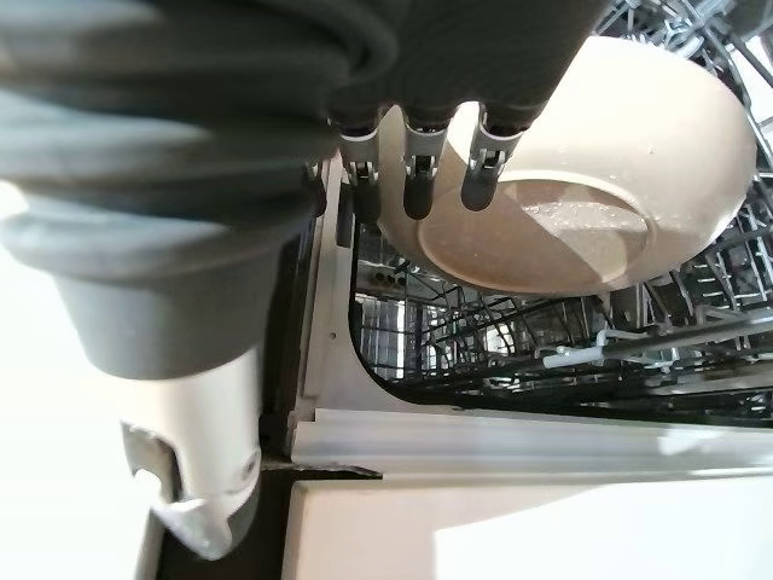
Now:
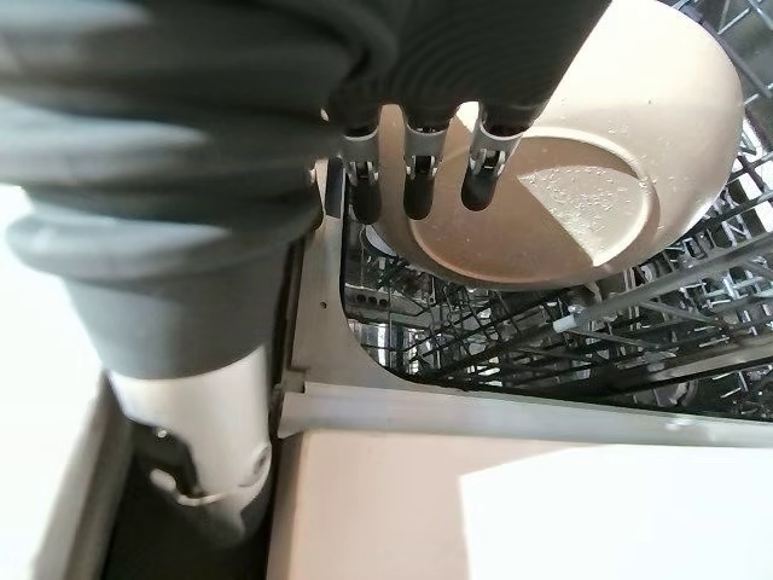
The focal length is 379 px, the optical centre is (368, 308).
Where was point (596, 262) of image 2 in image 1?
[603, 279]
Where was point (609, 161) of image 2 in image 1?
[610, 200]
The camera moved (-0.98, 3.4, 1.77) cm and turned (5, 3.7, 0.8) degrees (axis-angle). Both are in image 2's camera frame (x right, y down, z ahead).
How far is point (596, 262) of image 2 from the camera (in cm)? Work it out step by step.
Match in image 1: (603, 279)
Lens distortion: small
With the camera's turn undone = (603, 279) rotated by (-5, -3.7, -0.8) degrees = (570, 310)
Disparity in y = 310 − 262 = 48 px
Pixels from centre = 310 − 308 = 2 px
Depth = (focal length × move down − pixels from centre × move ahead) / disparity = (379 × 3.4 − 2 × 1.77) / 48 = (1288.6 − 3.54) / 48 = 1285.06 / 48 = 26.8 cm
